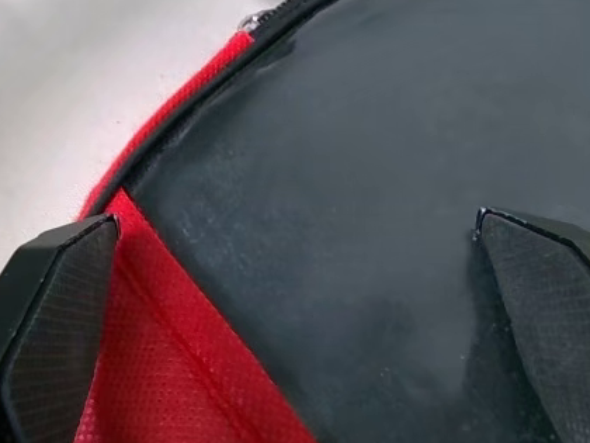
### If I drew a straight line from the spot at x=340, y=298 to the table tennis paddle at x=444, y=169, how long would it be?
35 mm

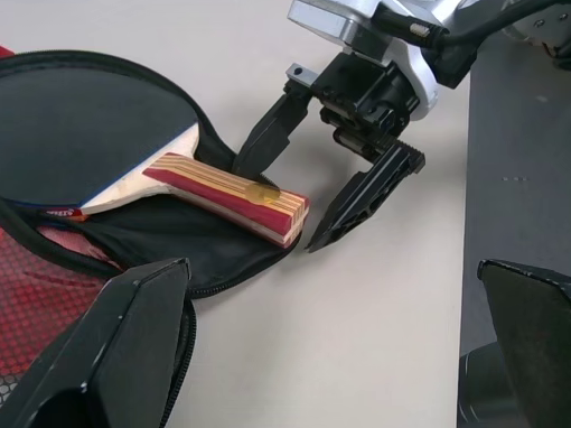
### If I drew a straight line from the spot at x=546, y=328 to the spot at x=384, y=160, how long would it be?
169 mm

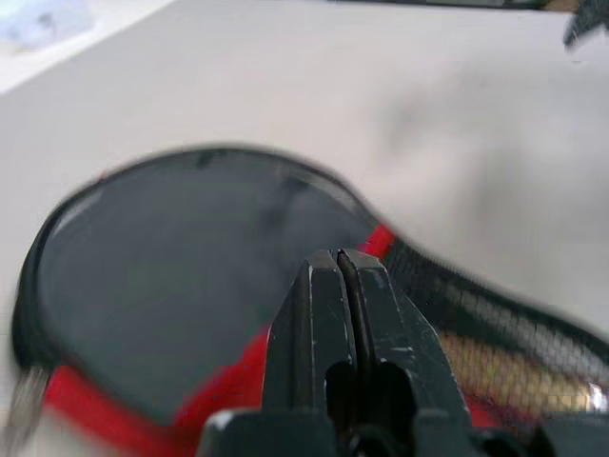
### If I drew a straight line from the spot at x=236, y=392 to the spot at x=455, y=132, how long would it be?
255 mm

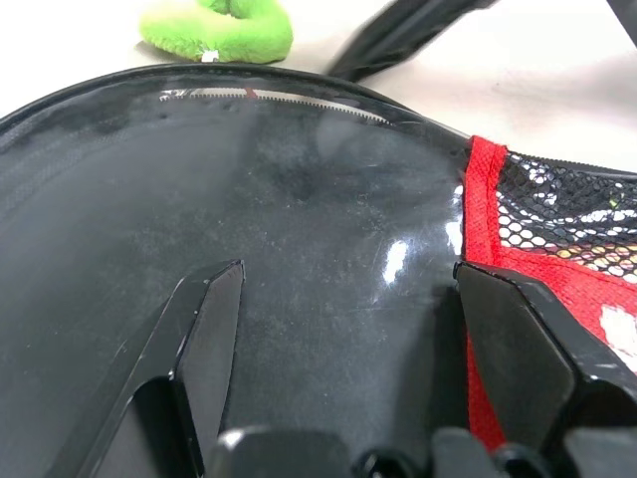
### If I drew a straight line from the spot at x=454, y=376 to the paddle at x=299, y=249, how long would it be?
54 mm

